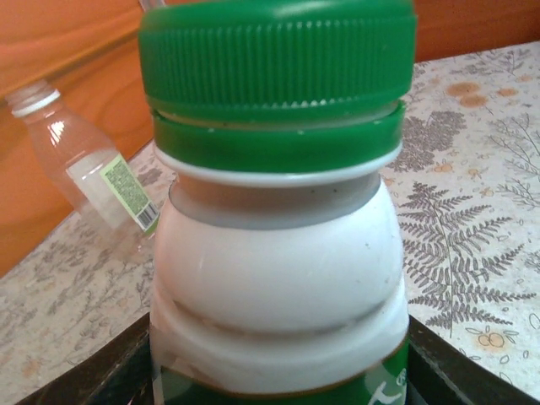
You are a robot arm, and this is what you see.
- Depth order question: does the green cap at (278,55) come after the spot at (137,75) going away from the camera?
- No.
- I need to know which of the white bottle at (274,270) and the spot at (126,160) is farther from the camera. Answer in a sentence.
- My answer is the spot at (126,160).
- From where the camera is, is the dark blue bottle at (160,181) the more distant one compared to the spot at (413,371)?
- I can't see the dark blue bottle here.
